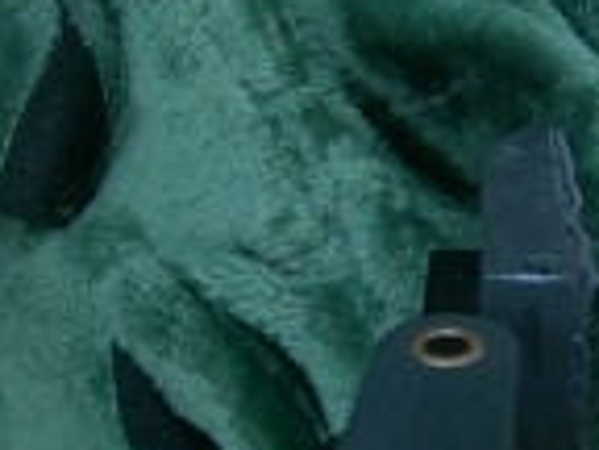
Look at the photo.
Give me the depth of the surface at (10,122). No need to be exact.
171 mm from the camera.
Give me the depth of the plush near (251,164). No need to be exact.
129 mm from the camera.
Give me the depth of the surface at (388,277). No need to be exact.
107 mm from the camera.
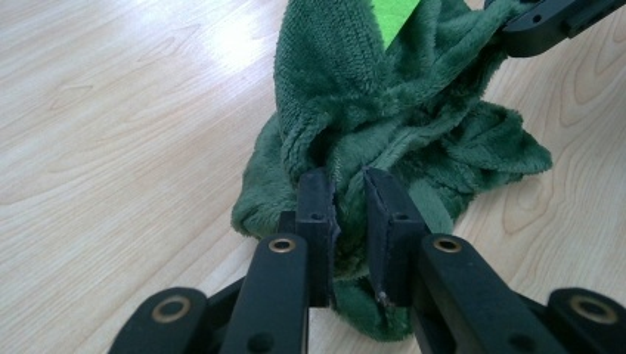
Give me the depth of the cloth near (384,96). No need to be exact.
103 mm from the camera.
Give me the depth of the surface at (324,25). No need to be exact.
100 mm from the camera.
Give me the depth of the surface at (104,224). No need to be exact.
178 mm from the camera.
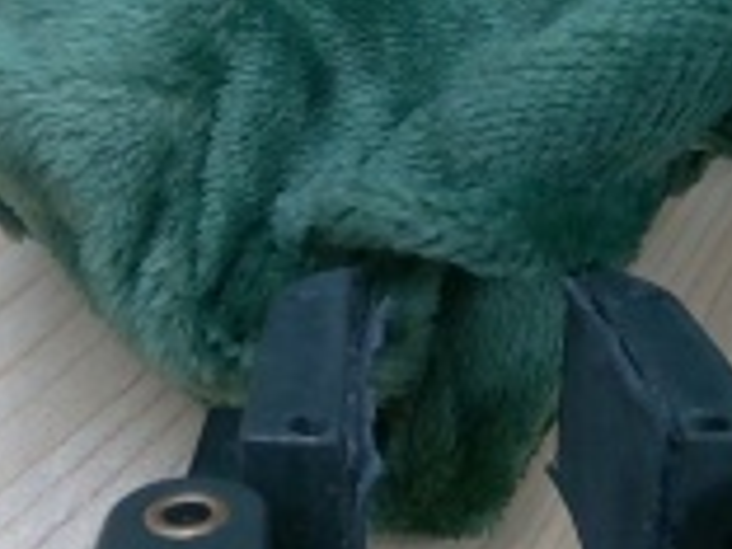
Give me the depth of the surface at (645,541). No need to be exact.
74 mm from the camera.
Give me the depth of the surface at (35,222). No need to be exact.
130 mm from the camera.
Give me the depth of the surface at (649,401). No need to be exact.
76 mm from the camera.
